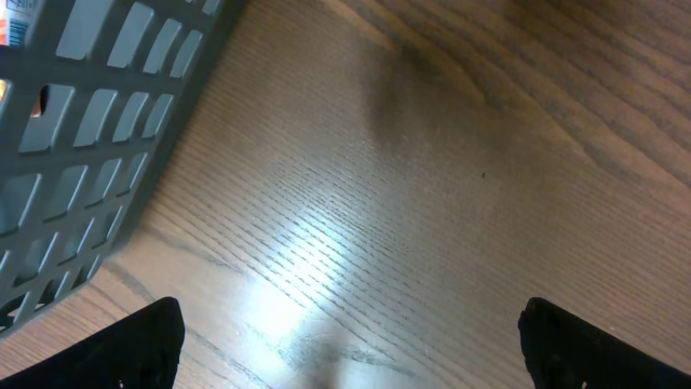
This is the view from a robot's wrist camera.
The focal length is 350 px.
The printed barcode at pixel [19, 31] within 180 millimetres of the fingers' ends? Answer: Yes
